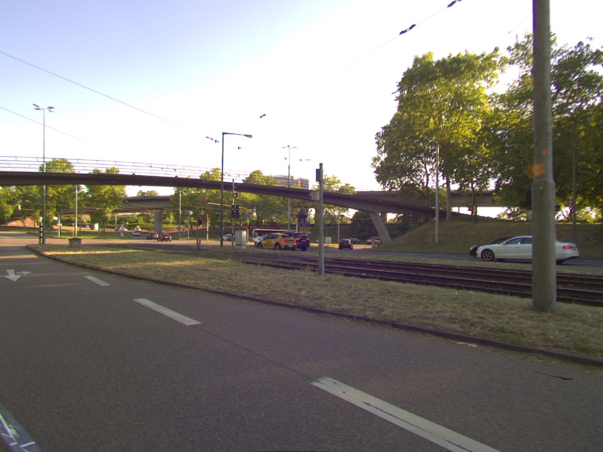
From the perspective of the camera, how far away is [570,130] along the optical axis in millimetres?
29911

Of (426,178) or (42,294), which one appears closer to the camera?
(42,294)

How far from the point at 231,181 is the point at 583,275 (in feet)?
103

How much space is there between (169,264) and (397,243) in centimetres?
3326

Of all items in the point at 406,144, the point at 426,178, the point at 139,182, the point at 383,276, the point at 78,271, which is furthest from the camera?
the point at 426,178

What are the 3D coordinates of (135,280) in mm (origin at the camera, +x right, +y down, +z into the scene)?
(-4932, 1571, 11075)

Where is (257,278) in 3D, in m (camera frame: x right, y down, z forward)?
(-1.18, 1.34, 9.95)

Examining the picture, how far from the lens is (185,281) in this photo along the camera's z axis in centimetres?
999

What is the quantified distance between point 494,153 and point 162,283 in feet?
114

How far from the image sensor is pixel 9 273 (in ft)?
43.9

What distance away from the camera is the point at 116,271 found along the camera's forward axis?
512 inches

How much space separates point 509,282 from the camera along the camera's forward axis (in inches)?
385

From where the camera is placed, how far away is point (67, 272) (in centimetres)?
1369

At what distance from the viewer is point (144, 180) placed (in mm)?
35983

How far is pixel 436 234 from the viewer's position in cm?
3853

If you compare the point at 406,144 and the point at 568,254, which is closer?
the point at 568,254

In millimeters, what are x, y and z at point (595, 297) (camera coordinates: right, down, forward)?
(5562, 1308, 7213)

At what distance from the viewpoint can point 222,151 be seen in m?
32.8

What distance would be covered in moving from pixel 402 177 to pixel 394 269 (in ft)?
137

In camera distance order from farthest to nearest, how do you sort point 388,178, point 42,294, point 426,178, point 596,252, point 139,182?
point 426,178 → point 388,178 → point 139,182 → point 596,252 → point 42,294

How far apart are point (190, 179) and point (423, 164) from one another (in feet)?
116

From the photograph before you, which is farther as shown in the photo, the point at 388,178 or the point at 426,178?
the point at 426,178

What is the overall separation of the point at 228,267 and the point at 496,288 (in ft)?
27.2
